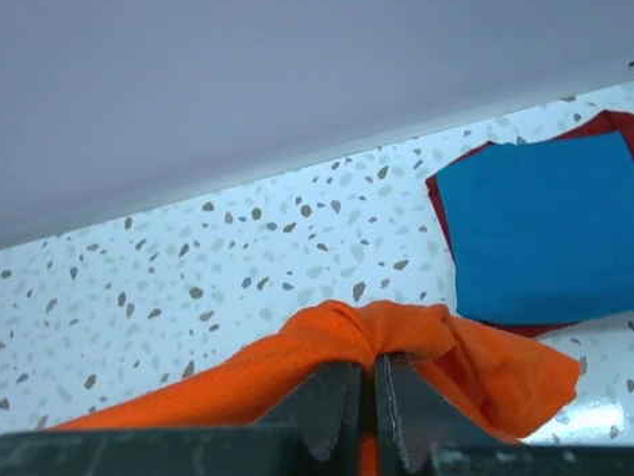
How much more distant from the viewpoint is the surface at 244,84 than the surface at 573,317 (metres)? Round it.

The surface at 244,84 is 0.16 m farther back.

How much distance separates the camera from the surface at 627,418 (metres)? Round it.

Somewhere near 0.47 m.

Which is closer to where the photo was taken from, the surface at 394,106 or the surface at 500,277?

I'd say the surface at 500,277.

